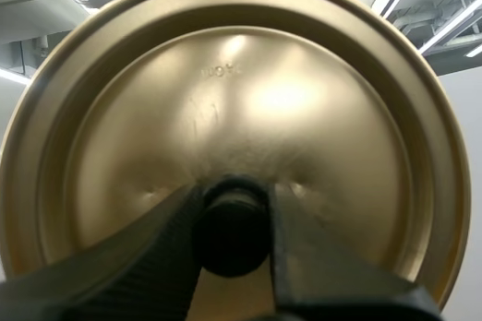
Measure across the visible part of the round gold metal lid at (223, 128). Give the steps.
Actual size ≈ 17.4 cm
Endpoints: (15, 114), (462, 144)
Size in the image = √((462 − 15)² + (144 − 114)²) = 448 px
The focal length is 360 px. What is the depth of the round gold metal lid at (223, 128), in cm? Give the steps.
Distance from the camera = focal length × actual size / size in the image = 360 × 17.4 / 448 = 14.0 cm
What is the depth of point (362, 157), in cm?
14.6
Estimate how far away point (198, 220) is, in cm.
11.1
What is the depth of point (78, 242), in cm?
14.2
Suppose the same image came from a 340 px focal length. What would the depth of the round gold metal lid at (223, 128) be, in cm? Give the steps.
Distance from the camera = focal length × actual size / size in the image = 340 × 17.4 / 448 = 13.2 cm
